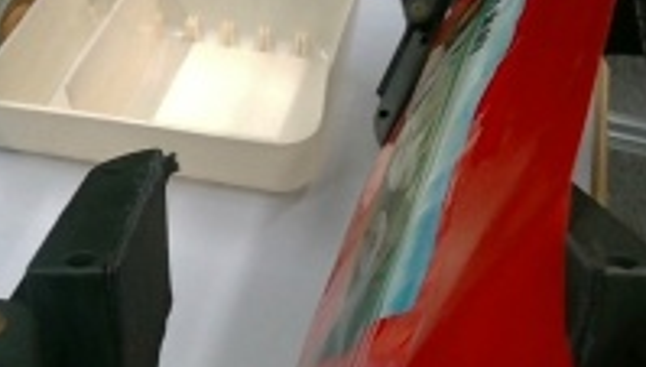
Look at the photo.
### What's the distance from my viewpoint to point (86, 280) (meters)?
0.08 meters

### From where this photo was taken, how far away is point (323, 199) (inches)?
16 inches

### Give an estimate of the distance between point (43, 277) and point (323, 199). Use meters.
0.33 meters

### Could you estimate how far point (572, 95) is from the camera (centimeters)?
9 centimeters

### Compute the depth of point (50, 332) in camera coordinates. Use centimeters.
8 centimeters

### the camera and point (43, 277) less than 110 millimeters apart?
yes

